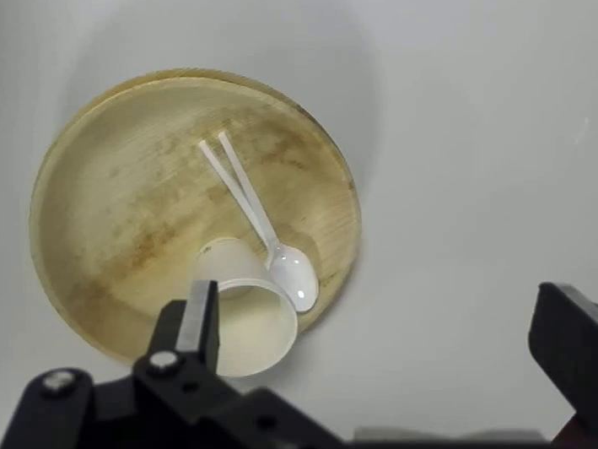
Would you say pixel [389, 262] lies more than 100 cm from where the camera is?
Answer:
No.
Pixel [497, 191] is how far from the camera?
Answer:
54.0 cm.
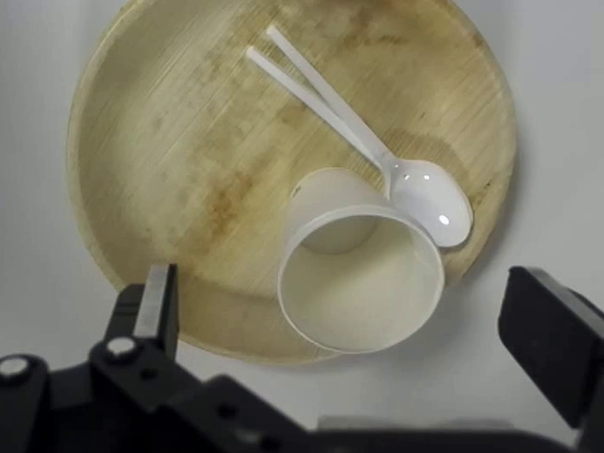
Would you say pixel [118, 60] lies more than 57 cm from where the camera is?
Answer:
No.
Pixel [254, 169] is how far from the camera?
Answer:
36.0 cm.
